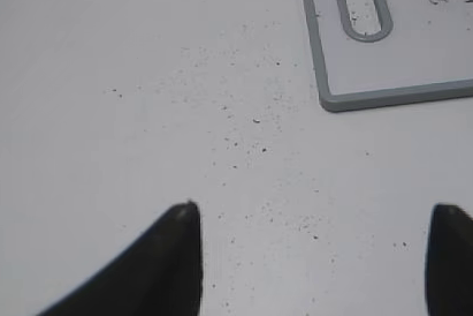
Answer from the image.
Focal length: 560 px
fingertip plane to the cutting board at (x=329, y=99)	282mm
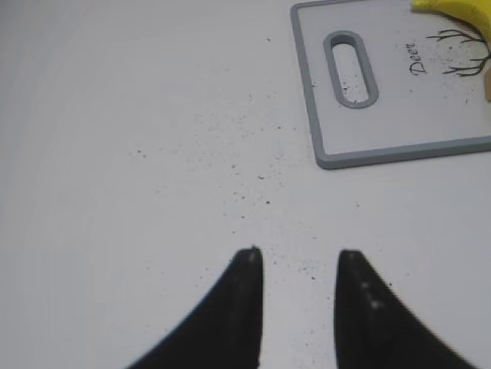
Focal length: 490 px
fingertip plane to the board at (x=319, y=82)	363mm
